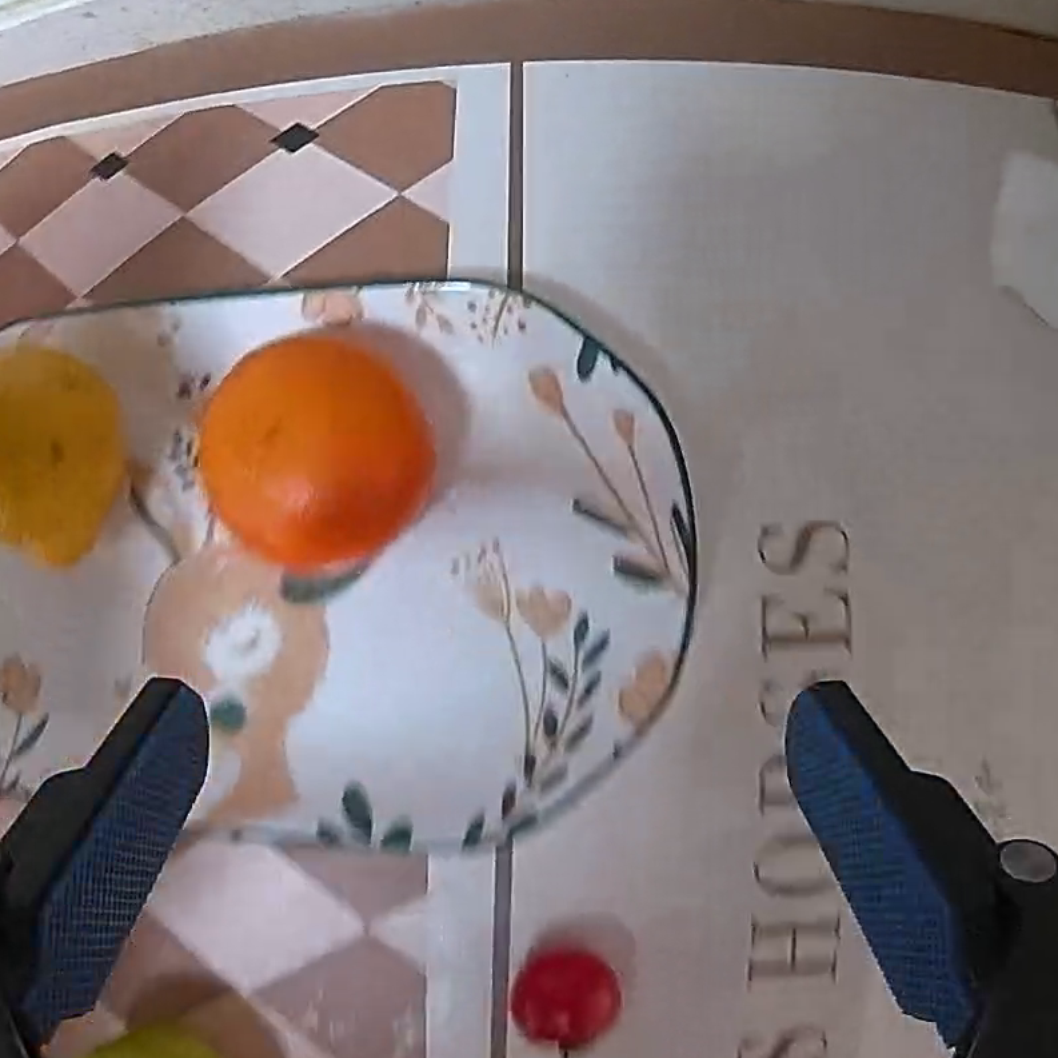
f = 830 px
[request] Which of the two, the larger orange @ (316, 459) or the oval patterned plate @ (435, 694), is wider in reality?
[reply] the oval patterned plate
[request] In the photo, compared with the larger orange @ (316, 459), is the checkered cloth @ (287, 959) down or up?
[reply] down
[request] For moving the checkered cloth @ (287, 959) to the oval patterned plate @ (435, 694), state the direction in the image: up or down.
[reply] up
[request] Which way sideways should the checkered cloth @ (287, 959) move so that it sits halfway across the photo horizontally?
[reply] right
